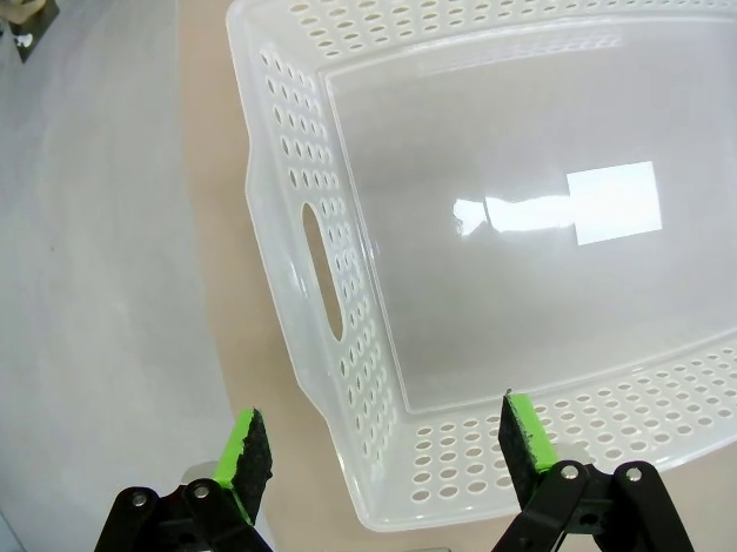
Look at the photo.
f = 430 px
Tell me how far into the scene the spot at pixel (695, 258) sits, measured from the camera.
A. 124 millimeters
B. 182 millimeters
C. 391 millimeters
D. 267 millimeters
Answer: B.
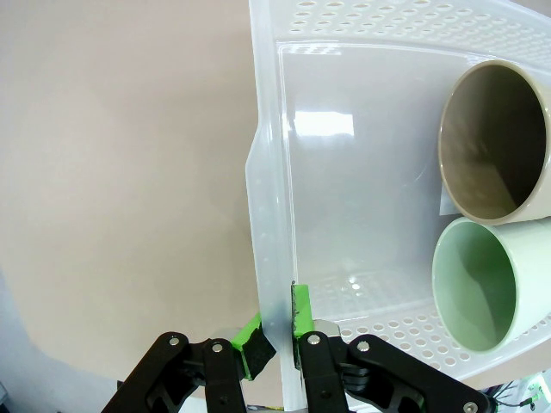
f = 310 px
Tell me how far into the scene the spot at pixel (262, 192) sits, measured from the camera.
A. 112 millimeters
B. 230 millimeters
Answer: A.
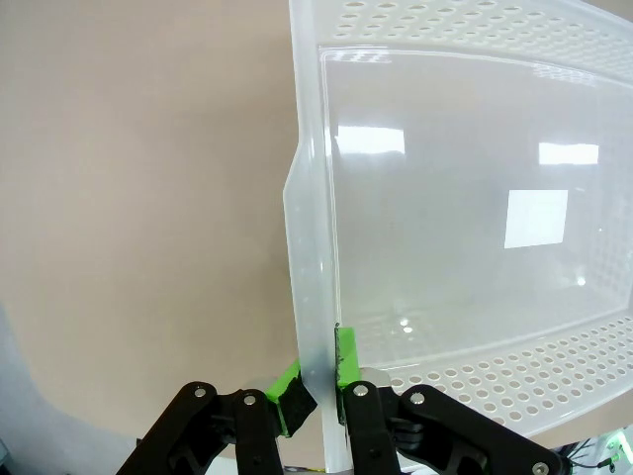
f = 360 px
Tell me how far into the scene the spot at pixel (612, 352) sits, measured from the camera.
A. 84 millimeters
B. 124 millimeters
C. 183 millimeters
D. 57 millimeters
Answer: C.
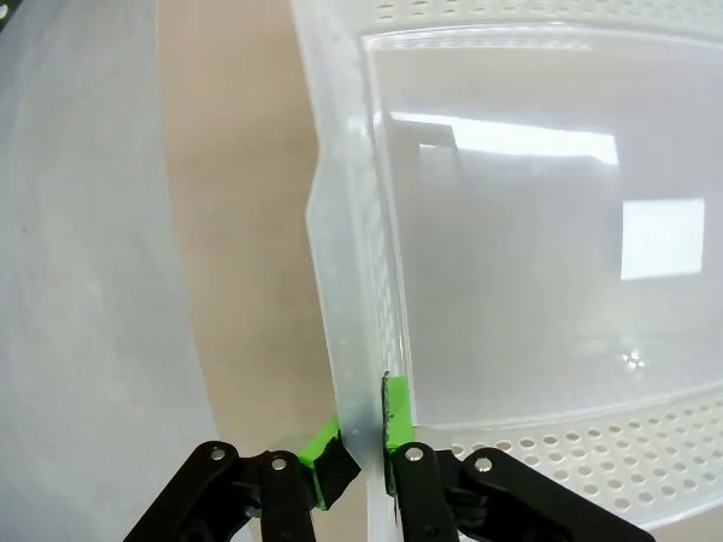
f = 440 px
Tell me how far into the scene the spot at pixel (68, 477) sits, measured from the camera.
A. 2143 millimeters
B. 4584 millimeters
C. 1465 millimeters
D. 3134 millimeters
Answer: C.
